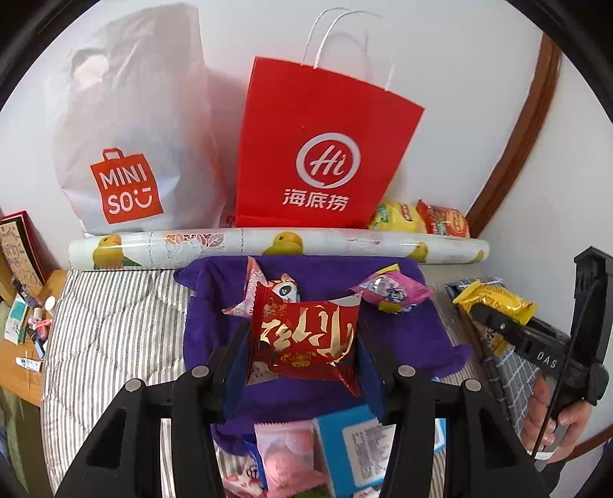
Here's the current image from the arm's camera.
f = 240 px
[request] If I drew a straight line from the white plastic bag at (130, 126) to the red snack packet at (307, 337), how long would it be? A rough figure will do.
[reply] 25 centimeters
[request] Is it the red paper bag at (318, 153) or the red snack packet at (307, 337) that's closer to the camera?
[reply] the red snack packet
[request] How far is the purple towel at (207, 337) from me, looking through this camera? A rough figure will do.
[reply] 22 centimeters
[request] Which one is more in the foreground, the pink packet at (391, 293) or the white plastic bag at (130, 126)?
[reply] the white plastic bag
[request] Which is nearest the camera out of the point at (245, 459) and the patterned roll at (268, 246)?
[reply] the point at (245, 459)
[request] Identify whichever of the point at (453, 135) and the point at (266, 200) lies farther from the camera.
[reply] the point at (453, 135)
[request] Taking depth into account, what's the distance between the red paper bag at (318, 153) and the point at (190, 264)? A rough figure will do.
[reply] 22 centimeters
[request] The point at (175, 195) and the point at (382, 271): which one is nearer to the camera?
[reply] the point at (175, 195)
